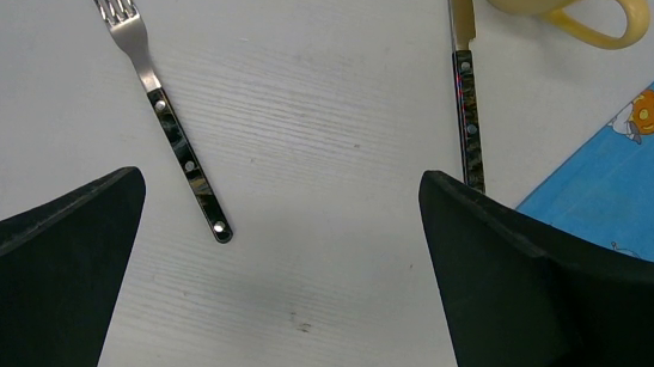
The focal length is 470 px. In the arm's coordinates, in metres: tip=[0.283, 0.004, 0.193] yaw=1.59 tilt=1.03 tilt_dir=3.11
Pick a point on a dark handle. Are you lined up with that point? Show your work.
Dark handle: at (154, 106)
Where the gripper would land if lowered vertically: (271, 186)
Gap right in the image: about -0.081 m
Gap up in the image: about 0.054 m
Image right, in the arm's axes = (cos(yaw), sin(yaw)) = (cos(1.59), sin(1.59)) = (-0.019, 1.000)
Image up, in the arm's axes = (-sin(yaw), cos(yaw)) = (-1.000, -0.019)
Move = gap right * image right + gap up * image up = -0.081 * (-0.019, 1.000) + 0.054 * (-1.000, -0.019) = (-0.052, -0.082) m
New position = tip + move = (0.283, 0.004) + (-0.052, -0.082) = (0.231, -0.078) m
Length of the move = sqrt((-0.052)^2 + (-0.082)^2) = 0.097 m
Lined up (within 0.02 m)? 0.097 >= 0.02, so no
